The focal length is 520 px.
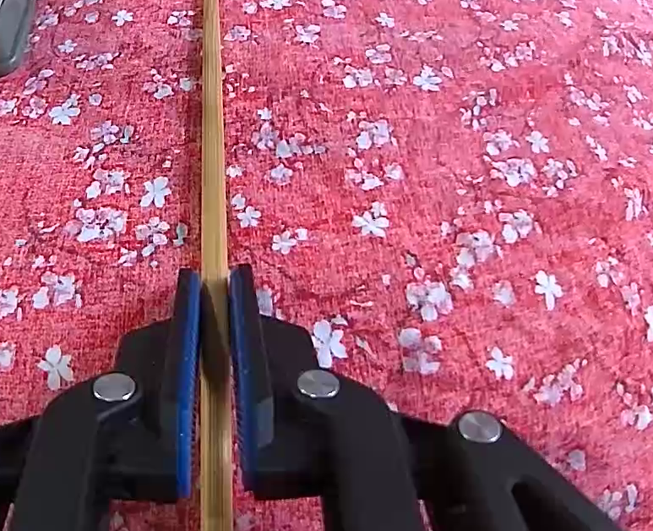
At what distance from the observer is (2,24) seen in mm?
154

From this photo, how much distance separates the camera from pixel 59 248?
132 millimetres

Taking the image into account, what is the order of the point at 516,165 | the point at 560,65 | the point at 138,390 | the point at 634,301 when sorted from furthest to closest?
1. the point at 560,65
2. the point at 516,165
3. the point at 634,301
4. the point at 138,390

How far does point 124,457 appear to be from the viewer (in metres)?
0.07

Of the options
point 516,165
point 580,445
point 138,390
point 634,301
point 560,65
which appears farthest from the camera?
point 560,65

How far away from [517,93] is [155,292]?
0.15 m

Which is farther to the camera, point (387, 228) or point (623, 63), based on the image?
point (623, 63)

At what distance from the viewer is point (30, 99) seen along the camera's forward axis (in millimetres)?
157

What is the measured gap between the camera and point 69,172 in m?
0.14

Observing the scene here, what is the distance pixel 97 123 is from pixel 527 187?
0.468ft

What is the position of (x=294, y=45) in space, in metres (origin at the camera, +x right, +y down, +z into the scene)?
(-0.010, -0.082, 0.184)

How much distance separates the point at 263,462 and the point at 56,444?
0.099ft

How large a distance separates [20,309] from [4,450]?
0.213 ft

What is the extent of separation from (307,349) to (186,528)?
5.0 centimetres

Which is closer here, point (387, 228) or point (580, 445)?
point (580, 445)

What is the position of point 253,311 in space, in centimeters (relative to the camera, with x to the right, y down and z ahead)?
(-1.4, 0.9, 10.4)

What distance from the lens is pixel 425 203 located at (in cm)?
15.3

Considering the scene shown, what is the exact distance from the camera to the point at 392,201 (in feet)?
0.50

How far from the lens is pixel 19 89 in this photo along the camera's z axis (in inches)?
6.28

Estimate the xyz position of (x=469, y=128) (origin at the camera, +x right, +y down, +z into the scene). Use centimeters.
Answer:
(5.0, -4.4, 17.1)

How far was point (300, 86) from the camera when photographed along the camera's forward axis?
0.566 feet

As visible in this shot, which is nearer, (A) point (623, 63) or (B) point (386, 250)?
(B) point (386, 250)

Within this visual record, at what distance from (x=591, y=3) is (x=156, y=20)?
22.3 centimetres
